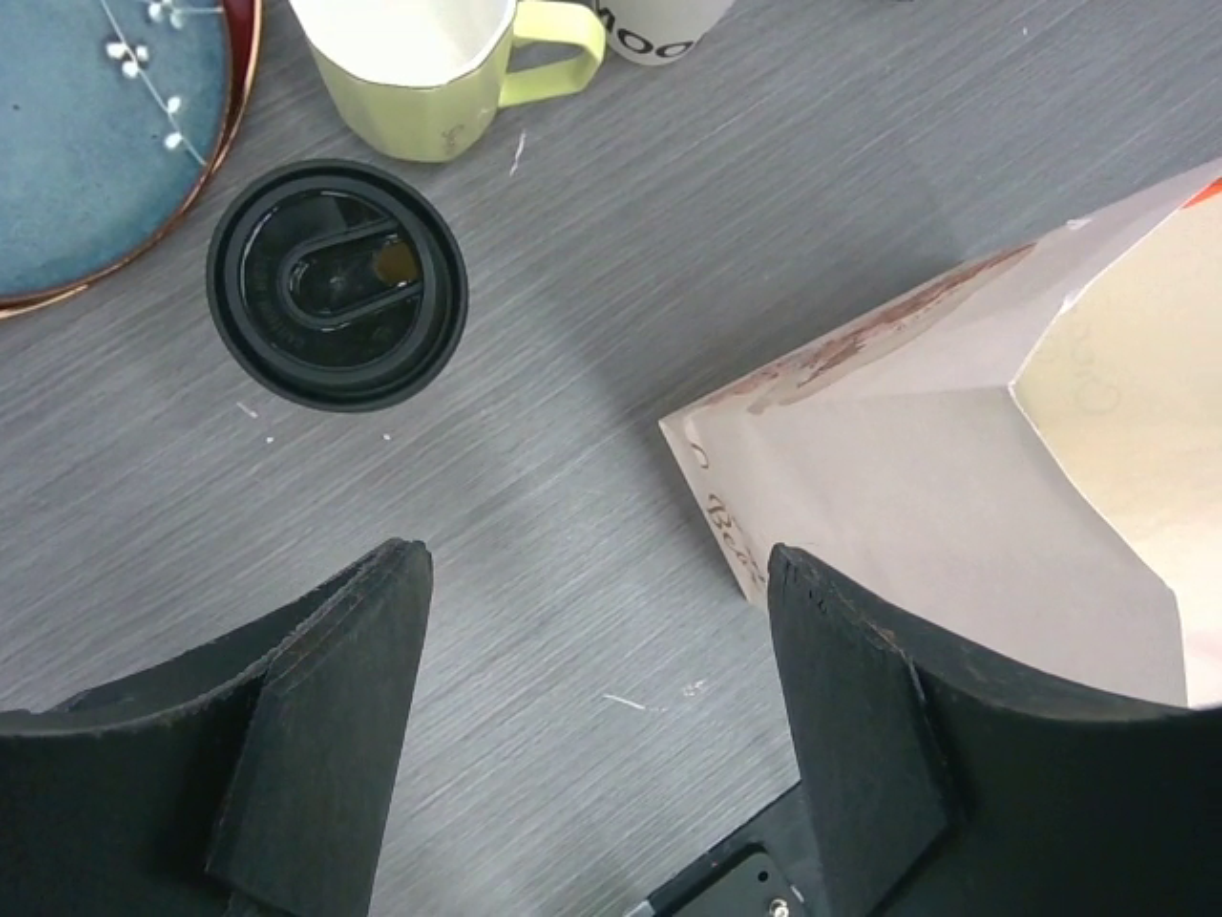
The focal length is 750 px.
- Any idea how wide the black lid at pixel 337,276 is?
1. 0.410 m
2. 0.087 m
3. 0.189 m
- 2.
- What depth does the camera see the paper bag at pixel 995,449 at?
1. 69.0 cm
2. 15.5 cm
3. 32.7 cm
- 2.
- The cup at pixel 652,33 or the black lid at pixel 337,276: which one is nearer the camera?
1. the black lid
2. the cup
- 1.
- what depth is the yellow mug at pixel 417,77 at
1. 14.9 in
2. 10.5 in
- 2.
